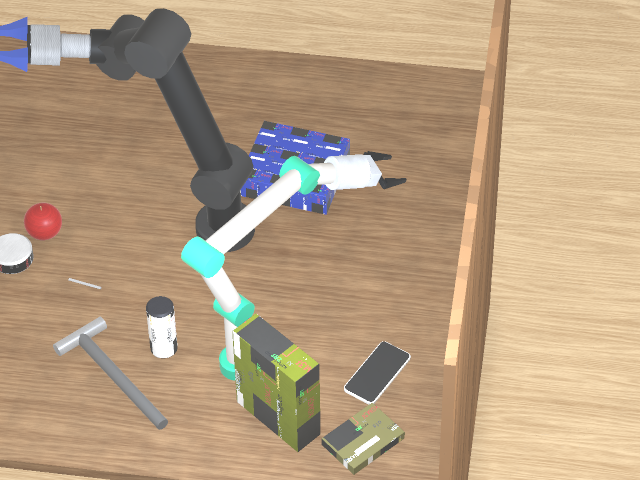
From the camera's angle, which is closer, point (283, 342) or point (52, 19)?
point (283, 342)

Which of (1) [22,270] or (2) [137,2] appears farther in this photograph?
(2) [137,2]

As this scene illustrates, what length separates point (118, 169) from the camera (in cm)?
479.7

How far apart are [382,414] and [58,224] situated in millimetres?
797

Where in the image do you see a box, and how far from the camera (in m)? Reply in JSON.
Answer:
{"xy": [277, 382], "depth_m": 4.211}

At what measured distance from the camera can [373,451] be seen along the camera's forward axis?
4290 mm

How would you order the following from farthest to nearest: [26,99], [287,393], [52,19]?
1. [52,19]
2. [26,99]
3. [287,393]

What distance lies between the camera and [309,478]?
4279 mm

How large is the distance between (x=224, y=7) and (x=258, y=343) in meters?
2.234

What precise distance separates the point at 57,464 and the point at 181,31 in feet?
2.779

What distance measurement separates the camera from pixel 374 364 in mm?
4442

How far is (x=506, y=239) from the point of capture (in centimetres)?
572.1

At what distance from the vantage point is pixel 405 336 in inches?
177.05

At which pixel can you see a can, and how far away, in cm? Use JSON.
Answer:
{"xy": [161, 327], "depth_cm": 439.1}

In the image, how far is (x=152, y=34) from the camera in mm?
4301

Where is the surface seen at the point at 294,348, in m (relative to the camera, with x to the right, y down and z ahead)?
(-0.047, 0.199, 4.203)

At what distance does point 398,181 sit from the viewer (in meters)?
4.480

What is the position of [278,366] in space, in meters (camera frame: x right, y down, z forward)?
(-0.075, 0.230, 4.177)

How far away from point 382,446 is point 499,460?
40.74 inches
